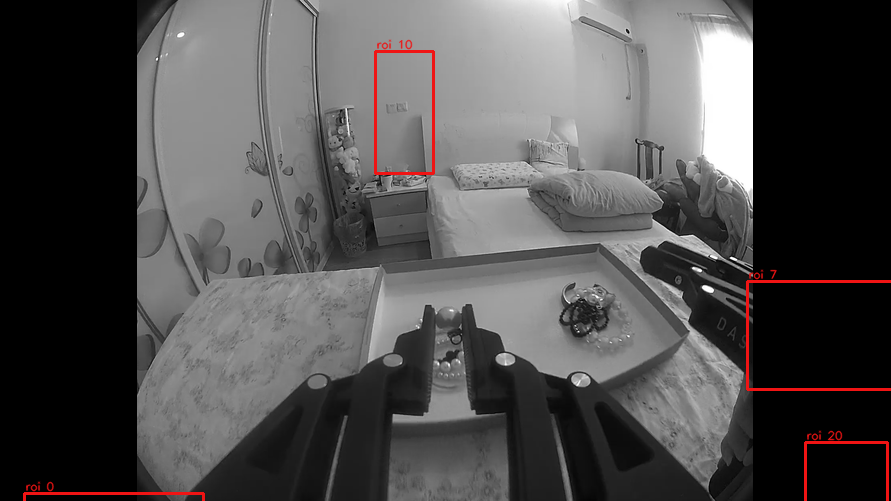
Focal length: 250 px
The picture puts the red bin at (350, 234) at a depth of 179 cm.
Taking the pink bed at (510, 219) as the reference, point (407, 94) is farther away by 52 cm.
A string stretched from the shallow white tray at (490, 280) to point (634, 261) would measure 27 cm.
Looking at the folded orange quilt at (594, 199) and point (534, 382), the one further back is the folded orange quilt at (594, 199).
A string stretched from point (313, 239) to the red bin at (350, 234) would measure 29 cm.
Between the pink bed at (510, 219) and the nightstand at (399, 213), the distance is 95 cm.
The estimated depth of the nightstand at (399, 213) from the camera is 189 cm.
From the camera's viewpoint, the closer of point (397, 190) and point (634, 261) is point (634, 261).
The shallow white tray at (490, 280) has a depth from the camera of 32 cm.
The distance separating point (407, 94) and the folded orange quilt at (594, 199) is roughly 167 cm.
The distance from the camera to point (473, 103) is 187 cm.
